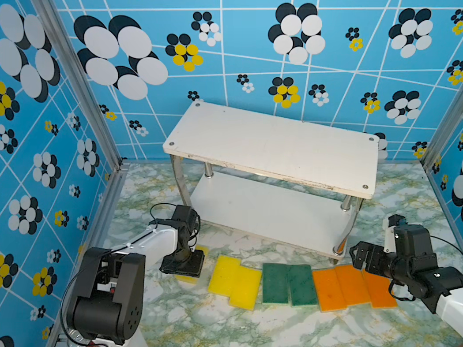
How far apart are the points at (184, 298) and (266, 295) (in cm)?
22.9
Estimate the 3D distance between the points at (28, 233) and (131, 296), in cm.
49.0
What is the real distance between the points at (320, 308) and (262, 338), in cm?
17.3
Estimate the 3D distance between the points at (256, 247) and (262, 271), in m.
0.09
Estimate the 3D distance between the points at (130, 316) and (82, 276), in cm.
9.6
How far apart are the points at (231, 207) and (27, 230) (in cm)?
53.4
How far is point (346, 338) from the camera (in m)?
0.84
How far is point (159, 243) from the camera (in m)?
0.62
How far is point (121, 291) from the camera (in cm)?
48.3
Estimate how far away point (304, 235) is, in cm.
95.8
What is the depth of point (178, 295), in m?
0.91
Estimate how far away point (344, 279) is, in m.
0.91
